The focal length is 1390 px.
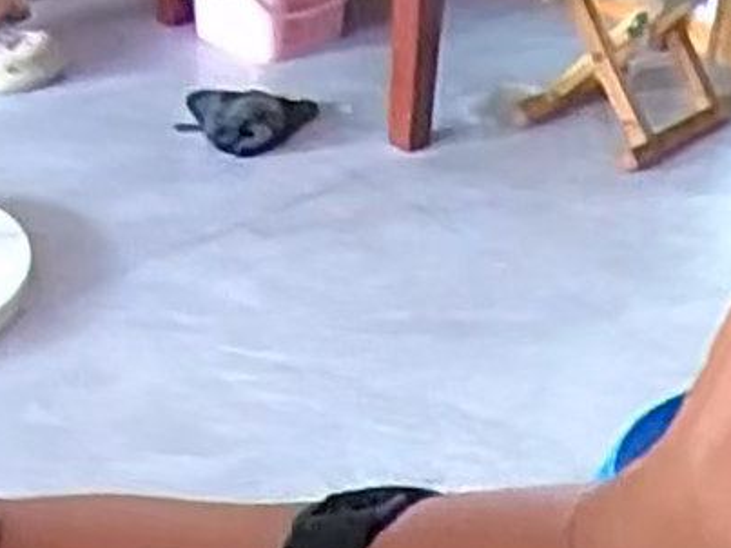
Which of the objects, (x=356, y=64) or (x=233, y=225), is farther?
(x=356, y=64)

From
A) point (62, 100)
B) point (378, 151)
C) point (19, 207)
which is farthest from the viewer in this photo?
point (378, 151)

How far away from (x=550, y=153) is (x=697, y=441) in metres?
1.653

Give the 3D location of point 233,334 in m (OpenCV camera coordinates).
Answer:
(-0.138, 0.063, 1.443)

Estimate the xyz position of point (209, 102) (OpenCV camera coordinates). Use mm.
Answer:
(-189, -208, 1678)

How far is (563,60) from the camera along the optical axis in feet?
6.607

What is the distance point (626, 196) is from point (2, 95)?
801 millimetres

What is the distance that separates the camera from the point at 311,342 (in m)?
1.465

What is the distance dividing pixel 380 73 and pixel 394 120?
67mm

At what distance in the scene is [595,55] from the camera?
6.095 ft

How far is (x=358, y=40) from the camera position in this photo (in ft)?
5.965

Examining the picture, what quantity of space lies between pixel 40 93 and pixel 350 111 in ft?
1.321

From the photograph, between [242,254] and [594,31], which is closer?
[242,254]

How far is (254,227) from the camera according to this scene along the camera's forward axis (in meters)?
1.569

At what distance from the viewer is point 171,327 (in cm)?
141.0

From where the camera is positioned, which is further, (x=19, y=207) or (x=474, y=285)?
(x=474, y=285)

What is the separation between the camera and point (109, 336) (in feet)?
4.509

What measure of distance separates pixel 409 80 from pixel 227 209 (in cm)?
35.8

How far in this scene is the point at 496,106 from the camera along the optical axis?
1.926m

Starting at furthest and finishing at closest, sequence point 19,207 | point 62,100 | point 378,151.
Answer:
point 378,151 → point 62,100 → point 19,207

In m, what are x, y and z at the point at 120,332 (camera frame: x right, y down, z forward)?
(-0.244, 0.059, 1.381)

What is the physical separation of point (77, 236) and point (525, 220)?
1.928 feet

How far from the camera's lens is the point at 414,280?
1.593 metres
